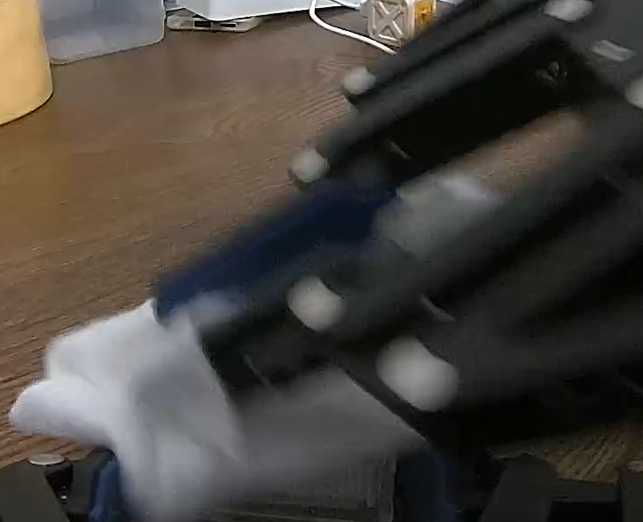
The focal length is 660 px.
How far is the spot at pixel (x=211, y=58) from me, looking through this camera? 43.7 cm.
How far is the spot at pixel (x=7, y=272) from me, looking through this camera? 23.0 cm.
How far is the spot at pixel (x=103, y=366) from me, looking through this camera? 12.7 cm.
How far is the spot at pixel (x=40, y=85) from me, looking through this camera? 36.9 cm.
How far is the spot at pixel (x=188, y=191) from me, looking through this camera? 27.9 cm.
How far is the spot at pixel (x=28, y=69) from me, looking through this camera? 35.8 cm.
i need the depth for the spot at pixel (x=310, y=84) 38.8 cm.
